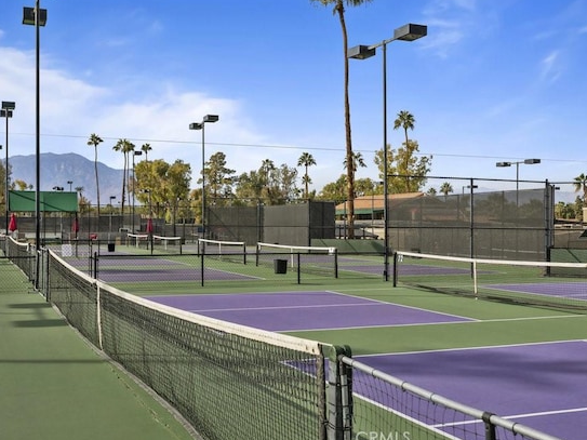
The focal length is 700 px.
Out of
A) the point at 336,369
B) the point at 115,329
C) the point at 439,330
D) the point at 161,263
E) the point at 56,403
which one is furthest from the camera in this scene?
the point at 161,263

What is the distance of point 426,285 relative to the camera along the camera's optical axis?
20634mm

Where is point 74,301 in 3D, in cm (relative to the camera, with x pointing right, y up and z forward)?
(-414, -153, 1325)

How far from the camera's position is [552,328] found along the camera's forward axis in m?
12.6

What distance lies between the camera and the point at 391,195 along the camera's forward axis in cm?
7883

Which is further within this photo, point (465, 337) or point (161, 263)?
point (161, 263)

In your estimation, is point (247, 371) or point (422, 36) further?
point (422, 36)

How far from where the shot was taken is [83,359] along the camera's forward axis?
30.5 ft

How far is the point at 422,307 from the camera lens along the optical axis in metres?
15.5

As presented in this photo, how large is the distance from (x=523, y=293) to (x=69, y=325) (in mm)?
12391

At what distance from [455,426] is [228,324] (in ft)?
7.49

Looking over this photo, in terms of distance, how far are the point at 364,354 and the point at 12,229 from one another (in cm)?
2670

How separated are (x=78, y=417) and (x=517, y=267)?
2746cm

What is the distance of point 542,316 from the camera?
46.6ft

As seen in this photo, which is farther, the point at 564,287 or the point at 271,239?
the point at 271,239

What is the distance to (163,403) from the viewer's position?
7.08m

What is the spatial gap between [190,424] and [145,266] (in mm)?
23636

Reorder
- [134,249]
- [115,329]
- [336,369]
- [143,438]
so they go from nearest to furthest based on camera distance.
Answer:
[336,369] → [143,438] → [115,329] → [134,249]

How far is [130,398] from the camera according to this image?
287 inches

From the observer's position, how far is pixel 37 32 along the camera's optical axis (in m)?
18.0

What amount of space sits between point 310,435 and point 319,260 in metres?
31.3

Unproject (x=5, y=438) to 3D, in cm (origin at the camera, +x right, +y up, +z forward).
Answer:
(-241, -183, 591)

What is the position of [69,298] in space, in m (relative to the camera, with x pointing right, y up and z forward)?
(-4.39, -1.55, 13.77)
